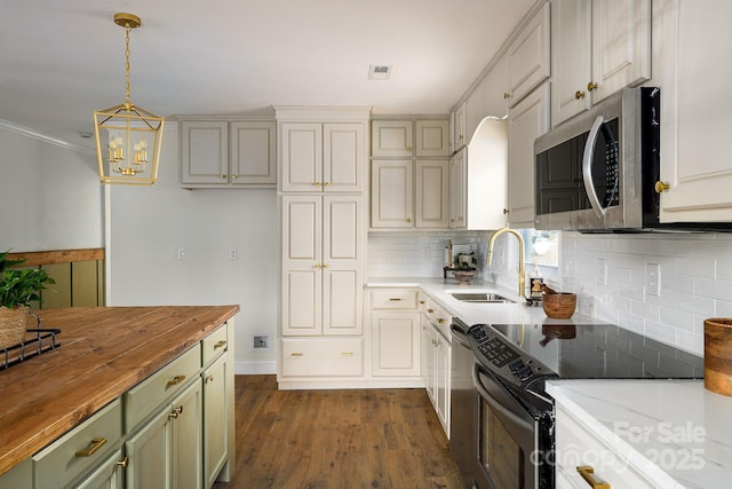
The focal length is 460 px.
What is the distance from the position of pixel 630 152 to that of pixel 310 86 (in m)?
2.55

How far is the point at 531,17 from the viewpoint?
218 centimetres

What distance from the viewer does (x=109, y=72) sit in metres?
3.06

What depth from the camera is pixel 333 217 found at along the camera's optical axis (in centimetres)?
388

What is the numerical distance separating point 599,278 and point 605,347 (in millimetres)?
626

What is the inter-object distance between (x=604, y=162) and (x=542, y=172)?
48 cm

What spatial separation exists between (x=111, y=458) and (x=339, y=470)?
157cm

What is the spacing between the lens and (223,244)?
4.46 metres

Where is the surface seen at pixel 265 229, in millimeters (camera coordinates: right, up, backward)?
(-981, 146, -4465)

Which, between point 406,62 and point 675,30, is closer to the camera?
point 675,30

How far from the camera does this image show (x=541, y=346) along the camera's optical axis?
1.61 metres

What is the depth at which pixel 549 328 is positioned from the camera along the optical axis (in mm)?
1943

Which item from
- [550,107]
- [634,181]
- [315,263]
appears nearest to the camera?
[634,181]

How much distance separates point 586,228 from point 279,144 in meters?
2.90

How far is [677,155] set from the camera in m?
1.13

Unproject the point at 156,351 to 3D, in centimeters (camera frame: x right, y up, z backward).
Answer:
(-74, -37, -160)

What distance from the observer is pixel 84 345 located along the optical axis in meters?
1.67

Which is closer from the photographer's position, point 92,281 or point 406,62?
point 406,62

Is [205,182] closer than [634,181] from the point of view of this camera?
No

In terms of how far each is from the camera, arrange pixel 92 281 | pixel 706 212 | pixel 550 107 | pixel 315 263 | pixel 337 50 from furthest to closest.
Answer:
pixel 92 281 > pixel 315 263 > pixel 337 50 > pixel 550 107 > pixel 706 212

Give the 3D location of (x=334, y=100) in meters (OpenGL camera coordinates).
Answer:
(-0.25, 1.16, -3.68)

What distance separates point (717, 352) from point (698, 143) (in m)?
0.50

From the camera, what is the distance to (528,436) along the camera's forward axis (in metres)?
1.32
